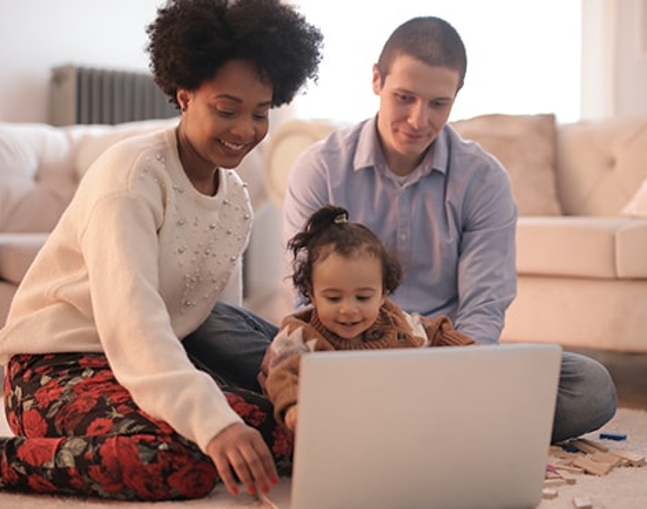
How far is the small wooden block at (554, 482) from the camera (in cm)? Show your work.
Opposite edges: (544, 482), (566, 482)
Physical size ~ 3.4 cm
Size in the image = 566 - 544 = 22 px
Focal length ~ 1300 px
Depth = focal length * physical size / size in the image = 1300 * 3.4 / 22 = 200.9 cm
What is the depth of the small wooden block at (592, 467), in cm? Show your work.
Opposite edges: (573, 461), (609, 471)
Physical size ~ 6.2 cm
Size in the image = sqrt((609 - 573)**2 + (471 - 461)**2) = 37 px
Depth = focal length * physical size / size in the image = 1300 * 6.2 / 37 = 217.8 cm
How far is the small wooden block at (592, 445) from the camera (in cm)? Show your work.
Opposite edges: (576, 441), (608, 449)
Physical size ~ 5.9 cm
Size in the image = sqrt((608 - 576)**2 + (449 - 441)**2) = 33 px
Depth = focal length * physical size / size in the image = 1300 * 5.9 / 33 = 232.4 cm
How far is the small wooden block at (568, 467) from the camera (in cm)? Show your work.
Opposite edges: (549, 464), (583, 472)
Physical size ~ 5.7 cm
Size in the image = sqrt((583 - 549)**2 + (472 - 464)**2) = 35 px
Depth = focal length * physical size / size in the image = 1300 * 5.7 / 35 = 211.7 cm
